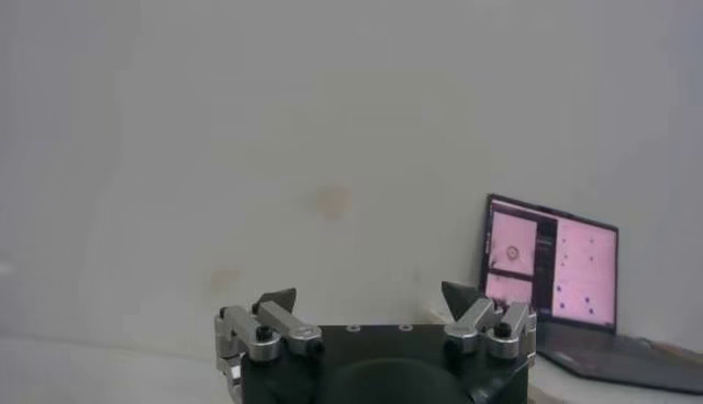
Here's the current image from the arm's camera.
The camera is separated from point (612, 137) by 882 mm.
The 3D distance between point (548, 220) and point (533, 88) comes to 304 mm.
The straight-line distance between point (141, 266) and the laptop at (547, 275) is 809 mm.
Looking at the laptop at (547, 275) and point (257, 96), what sits nearer the lens is point (257, 96).
